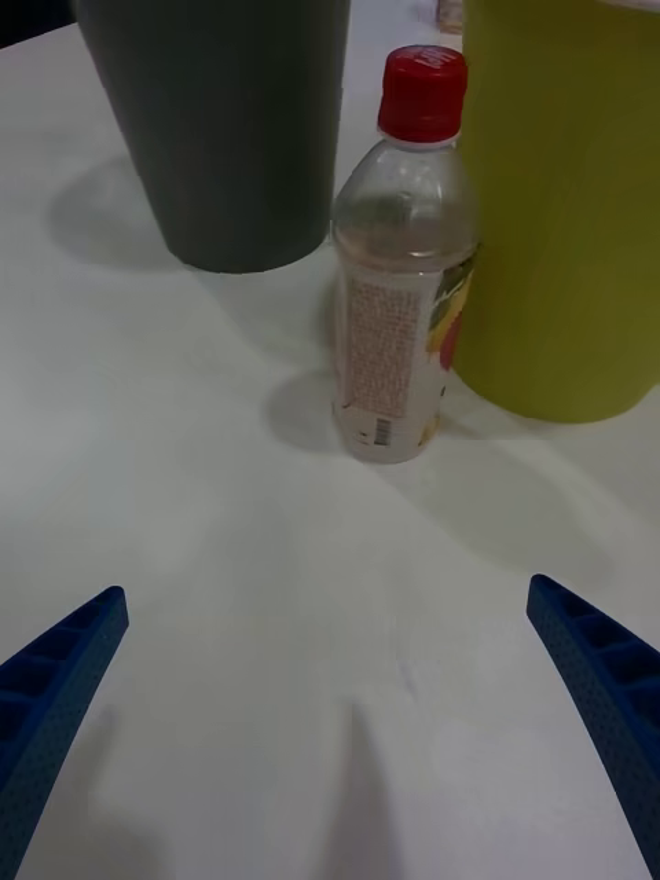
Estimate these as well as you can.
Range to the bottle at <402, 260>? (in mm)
220
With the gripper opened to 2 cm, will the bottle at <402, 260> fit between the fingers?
no
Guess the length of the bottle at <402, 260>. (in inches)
8.2
